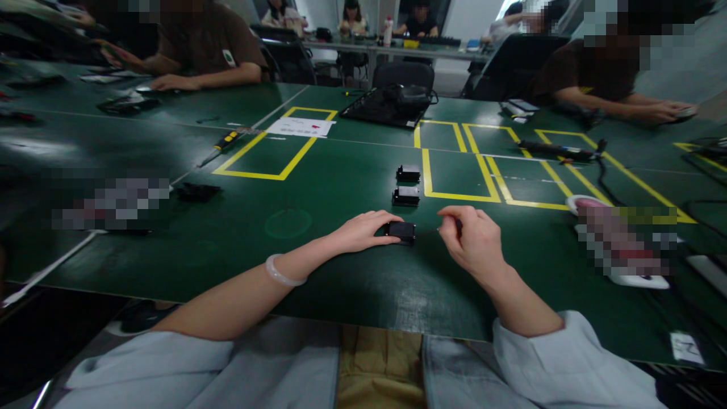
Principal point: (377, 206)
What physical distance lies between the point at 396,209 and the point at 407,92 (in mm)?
727

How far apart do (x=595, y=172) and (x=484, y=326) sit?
0.743m

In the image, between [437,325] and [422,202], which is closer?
[437,325]

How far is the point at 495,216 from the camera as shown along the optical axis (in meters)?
0.410

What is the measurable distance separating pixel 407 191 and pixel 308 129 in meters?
0.525

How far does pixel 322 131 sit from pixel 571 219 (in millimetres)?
799

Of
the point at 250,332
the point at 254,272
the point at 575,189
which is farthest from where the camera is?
the point at 575,189

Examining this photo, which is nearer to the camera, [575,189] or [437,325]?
[437,325]

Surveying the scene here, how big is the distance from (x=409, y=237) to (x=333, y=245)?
0.141 meters

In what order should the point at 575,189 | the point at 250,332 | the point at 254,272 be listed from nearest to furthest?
the point at 254,272, the point at 250,332, the point at 575,189

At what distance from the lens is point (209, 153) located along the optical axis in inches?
20.99

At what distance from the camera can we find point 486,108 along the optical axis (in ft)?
5.549

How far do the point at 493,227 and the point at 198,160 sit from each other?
73.5 cm

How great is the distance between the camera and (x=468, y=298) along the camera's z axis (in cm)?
28.7

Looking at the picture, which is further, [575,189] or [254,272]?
[575,189]

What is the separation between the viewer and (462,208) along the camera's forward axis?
0.677ft

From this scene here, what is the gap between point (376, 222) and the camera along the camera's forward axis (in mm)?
307

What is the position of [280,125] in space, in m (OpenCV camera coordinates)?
(-0.362, -0.404, 0.673)

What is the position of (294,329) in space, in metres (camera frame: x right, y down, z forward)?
(-0.140, 0.277, 0.306)

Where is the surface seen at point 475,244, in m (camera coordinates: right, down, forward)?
(0.112, 0.057, 0.204)

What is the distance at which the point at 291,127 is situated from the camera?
0.664 meters

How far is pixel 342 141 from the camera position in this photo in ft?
1.974

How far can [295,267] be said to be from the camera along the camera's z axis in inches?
9.85
